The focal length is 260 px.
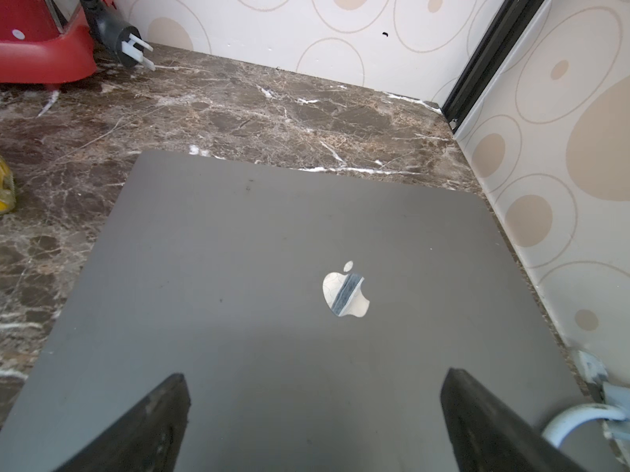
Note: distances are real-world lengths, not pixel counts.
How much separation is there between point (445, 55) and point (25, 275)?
0.501 m

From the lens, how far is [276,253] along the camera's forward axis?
0.181 m

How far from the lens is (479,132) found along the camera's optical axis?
1.302 feet

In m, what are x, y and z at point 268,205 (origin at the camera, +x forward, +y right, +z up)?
(0.203, -0.035, 0.022)

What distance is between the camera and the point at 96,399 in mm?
121

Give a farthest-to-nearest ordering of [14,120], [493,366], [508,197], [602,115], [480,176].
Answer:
1. [480,176]
2. [508,197]
3. [602,115]
4. [14,120]
5. [493,366]

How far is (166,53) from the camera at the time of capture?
31.8 cm

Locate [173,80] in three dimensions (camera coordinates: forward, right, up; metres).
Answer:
(0.289, -0.154, 0.159)

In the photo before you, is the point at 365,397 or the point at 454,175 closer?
the point at 365,397

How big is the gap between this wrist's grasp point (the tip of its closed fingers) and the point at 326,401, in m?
0.052

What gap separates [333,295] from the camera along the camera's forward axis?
6.77 inches

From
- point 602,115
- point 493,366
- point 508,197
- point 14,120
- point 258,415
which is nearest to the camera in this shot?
point 258,415

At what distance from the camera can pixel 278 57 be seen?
1.240ft

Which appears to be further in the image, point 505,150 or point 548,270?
point 505,150

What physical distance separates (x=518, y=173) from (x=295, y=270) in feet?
1.069

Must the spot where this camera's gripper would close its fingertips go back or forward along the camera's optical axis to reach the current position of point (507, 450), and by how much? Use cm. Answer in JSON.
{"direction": "back", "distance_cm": 3.0}

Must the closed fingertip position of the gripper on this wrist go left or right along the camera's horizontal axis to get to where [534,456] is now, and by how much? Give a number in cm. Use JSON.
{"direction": "right", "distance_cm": 4.8}

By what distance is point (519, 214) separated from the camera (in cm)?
32.6

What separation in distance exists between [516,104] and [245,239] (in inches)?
15.17

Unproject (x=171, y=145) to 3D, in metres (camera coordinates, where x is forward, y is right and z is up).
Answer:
(0.235, -0.126, 0.075)

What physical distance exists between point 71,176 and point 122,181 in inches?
1.31

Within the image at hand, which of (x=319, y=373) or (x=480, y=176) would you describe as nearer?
(x=319, y=373)

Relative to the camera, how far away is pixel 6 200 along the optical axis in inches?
6.56

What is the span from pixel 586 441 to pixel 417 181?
0.699 ft

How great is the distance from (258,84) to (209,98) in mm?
67

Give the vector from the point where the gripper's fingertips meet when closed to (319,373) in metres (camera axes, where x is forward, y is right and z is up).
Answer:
(0.049, 0.001, -0.020)

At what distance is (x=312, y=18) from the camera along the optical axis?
0.348m
